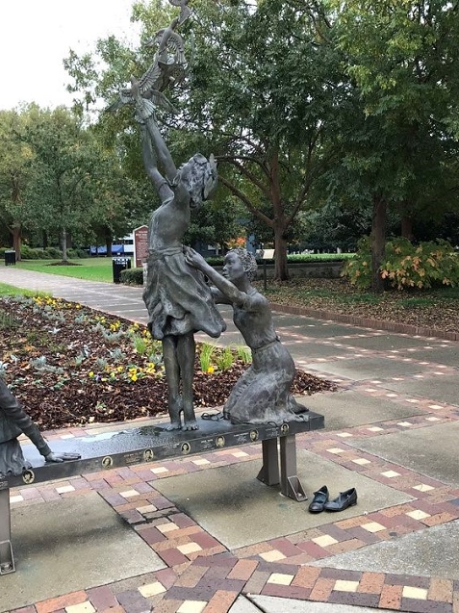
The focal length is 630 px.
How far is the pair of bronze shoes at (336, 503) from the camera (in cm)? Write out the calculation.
Opposite edges: (310, 503), (357, 499)
Actual size ≈ 31.6 cm
Size in the image = √((357 − 310)² + (503 − 499)²) = 47 px
Depth = focal length × actual size ÷ size in the image = 630 × 31.6 ÷ 47 = 423.6 cm
